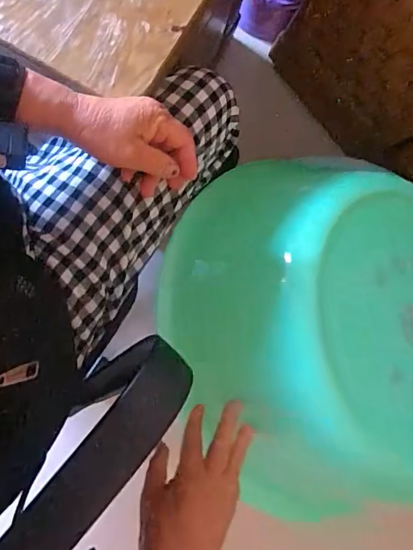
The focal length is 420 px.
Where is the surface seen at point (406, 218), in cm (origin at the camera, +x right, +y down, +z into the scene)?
(22.9, -7.4, 52.8)

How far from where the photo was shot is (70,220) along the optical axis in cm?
38.2

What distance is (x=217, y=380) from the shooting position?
610mm

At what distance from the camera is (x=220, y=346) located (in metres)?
0.620

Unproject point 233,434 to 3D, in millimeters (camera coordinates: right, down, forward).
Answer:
(20, 150, 497)

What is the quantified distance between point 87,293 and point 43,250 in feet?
0.183

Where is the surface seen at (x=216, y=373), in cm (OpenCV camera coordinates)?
(0.6, 11.7, 61.2)

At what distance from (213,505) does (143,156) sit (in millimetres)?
331

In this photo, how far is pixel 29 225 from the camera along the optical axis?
0.381 m

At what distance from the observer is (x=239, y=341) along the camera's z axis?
0.616m

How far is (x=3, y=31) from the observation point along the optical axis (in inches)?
13.12

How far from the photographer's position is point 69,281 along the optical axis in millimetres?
383

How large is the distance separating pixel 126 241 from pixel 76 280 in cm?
5.7

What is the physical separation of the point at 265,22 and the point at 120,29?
0.595m

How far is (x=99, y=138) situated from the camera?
12.58 inches

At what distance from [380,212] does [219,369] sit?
0.283 meters

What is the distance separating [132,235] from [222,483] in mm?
252

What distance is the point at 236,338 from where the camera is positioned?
2.025ft
